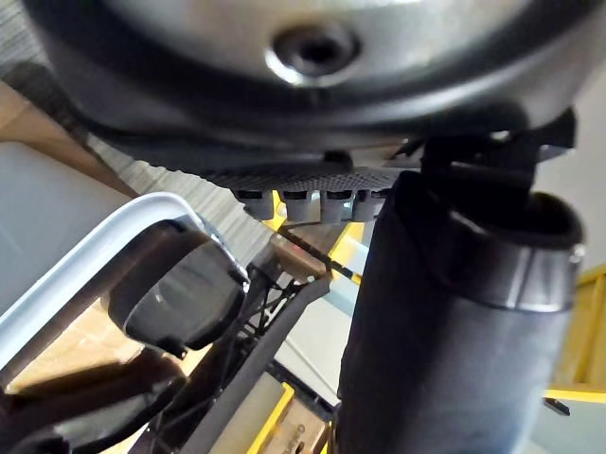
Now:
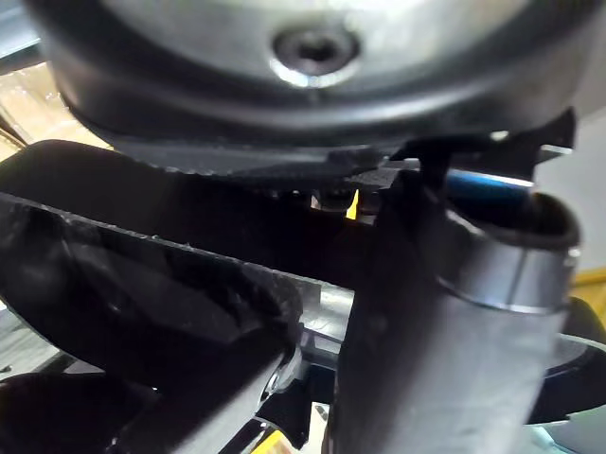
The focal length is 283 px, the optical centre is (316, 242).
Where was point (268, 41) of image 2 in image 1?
moved
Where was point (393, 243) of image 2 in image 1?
on the gripper
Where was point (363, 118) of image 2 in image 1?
moved
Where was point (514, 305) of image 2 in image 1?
moved
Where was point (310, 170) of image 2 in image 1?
on the gripper
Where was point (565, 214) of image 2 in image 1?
on the gripper
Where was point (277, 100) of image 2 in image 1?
moved
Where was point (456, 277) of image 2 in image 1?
on the gripper
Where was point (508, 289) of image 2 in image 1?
moved
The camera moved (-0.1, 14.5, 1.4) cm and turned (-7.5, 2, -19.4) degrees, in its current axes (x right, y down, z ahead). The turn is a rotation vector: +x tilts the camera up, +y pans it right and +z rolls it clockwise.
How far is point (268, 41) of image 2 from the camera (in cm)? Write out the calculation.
In image 1: it moved, so can't triangulate
Depth ≈ 4.0 cm
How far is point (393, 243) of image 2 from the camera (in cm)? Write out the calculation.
In image 1: it moves with the camera, so can't triangulate
Depth ≈ 6.1 cm
